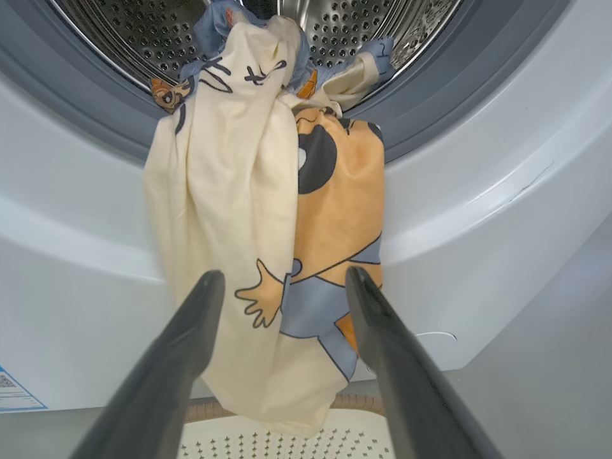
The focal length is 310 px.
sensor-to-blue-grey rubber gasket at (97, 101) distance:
16.4 cm
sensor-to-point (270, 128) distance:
14.4 cm
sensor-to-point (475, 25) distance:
18.3 cm
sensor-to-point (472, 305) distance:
32.5 cm
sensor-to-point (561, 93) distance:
19.5 cm
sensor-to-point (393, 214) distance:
23.7 cm
